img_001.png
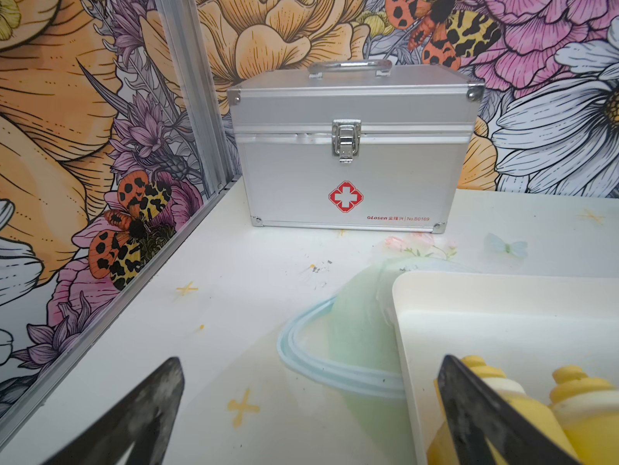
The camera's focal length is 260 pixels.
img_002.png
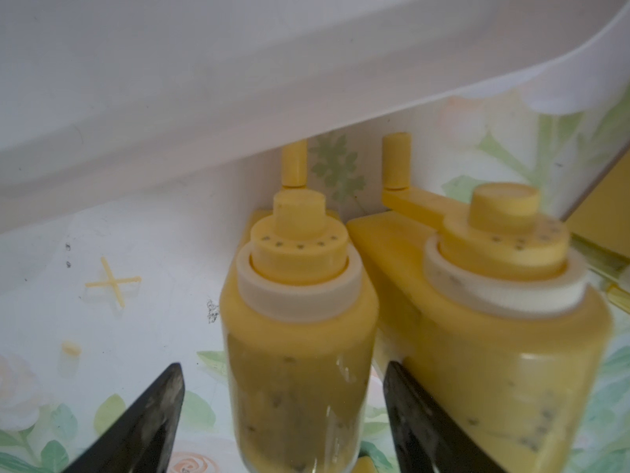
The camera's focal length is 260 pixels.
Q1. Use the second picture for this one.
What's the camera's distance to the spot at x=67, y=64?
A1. 0.099 m.

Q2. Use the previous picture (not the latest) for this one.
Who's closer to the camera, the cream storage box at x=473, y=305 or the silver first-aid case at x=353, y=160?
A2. The cream storage box.

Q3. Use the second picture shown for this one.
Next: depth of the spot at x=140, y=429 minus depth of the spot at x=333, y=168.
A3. -0.063 m.

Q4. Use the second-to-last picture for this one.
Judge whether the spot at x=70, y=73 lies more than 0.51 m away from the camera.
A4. No.

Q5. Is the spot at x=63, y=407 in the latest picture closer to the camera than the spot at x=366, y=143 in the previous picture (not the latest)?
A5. Yes.

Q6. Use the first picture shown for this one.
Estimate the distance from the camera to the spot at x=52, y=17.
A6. 0.245 m.

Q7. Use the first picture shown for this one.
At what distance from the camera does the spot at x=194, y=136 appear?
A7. 0.455 m.

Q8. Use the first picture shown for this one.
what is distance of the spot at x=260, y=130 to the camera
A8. 0.279 m.

